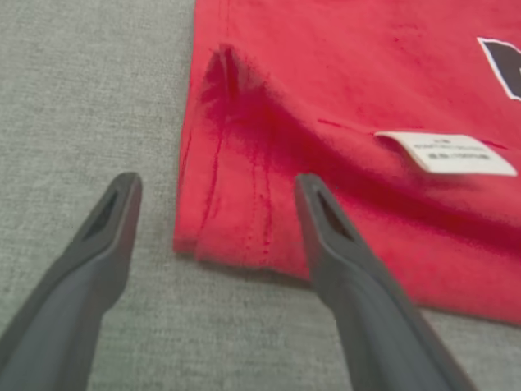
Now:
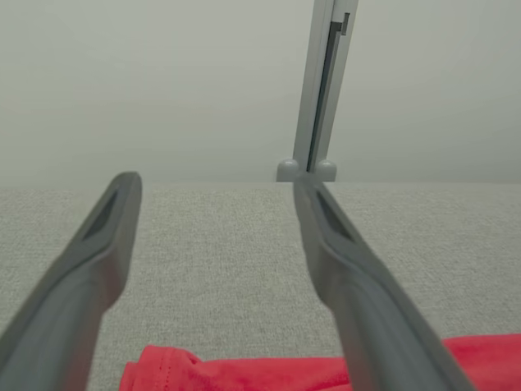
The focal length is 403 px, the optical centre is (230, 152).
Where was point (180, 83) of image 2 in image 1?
out of view
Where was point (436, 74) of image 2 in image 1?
out of view
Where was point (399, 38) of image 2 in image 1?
out of view
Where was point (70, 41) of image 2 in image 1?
out of view
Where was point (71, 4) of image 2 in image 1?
out of view
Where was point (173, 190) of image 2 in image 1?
out of view
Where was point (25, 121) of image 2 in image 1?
out of view
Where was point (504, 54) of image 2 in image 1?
out of view
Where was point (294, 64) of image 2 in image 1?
out of view
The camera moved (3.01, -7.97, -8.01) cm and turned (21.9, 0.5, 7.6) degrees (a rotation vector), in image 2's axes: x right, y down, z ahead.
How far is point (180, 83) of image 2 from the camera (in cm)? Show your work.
Same point in image 1: out of view, so can't triangulate
Depth by eye ≈ 68.9 cm
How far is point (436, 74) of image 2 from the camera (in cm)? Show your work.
Same point in image 1: out of view, so can't triangulate
Depth by eye ≈ 68.9 cm
